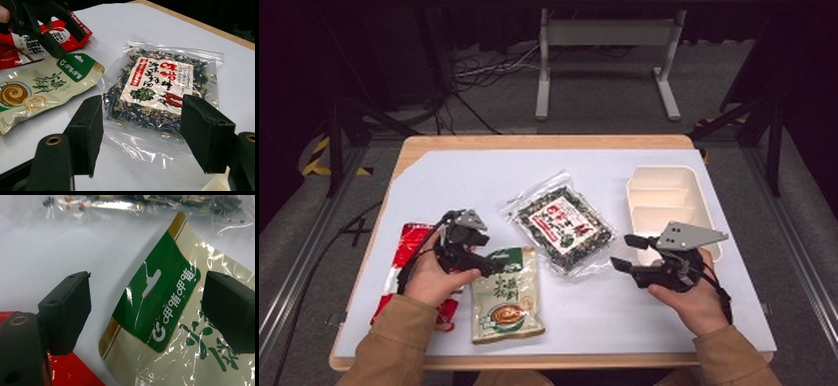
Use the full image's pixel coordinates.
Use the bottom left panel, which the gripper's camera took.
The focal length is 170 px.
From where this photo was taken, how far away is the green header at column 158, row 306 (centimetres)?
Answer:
11.8 centimetres
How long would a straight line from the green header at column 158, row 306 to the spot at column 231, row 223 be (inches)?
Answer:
4.3 inches
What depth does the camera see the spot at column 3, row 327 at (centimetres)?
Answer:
6.7 centimetres
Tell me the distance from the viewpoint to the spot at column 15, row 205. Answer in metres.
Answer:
0.157 metres
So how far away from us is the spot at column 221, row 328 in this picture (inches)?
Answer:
3.5 inches
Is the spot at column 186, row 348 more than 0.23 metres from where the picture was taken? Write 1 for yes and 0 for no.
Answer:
0
